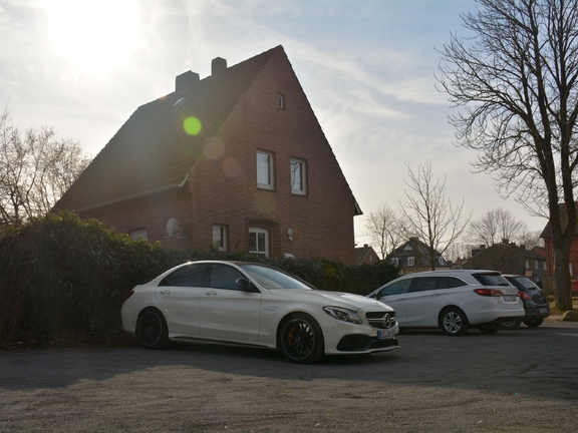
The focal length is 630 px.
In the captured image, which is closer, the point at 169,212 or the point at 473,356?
the point at 473,356

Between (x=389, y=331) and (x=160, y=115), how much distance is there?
20.0 m

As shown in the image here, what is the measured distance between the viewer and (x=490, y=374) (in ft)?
26.0

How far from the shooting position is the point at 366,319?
29.7 ft

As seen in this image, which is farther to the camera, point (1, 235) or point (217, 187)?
point (217, 187)

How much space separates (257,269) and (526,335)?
740cm

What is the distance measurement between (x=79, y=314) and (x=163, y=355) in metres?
2.72

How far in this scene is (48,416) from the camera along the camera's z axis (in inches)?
212

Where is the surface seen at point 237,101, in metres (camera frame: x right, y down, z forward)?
(-1.85, -4.11, 22.35)

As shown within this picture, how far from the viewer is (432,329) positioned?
17.3m

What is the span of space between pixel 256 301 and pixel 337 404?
12.1 ft

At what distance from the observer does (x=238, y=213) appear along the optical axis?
2148 centimetres

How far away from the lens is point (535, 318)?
1654 cm

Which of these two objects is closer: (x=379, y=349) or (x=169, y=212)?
(x=379, y=349)

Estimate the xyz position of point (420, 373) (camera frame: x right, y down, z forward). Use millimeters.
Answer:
(1691, 2013, 8029)

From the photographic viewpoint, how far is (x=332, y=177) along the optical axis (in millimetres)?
26147

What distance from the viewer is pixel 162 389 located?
6.73 m

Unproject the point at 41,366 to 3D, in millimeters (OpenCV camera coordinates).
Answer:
(-3409, 2067, 8614)

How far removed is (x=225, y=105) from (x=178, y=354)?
14.1 m

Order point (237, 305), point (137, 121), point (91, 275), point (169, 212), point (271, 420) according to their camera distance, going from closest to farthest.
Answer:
point (271, 420)
point (237, 305)
point (91, 275)
point (169, 212)
point (137, 121)

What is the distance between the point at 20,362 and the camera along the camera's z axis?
905cm

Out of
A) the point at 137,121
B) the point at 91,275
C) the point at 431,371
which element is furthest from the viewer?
the point at 137,121

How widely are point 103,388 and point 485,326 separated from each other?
34.4 feet
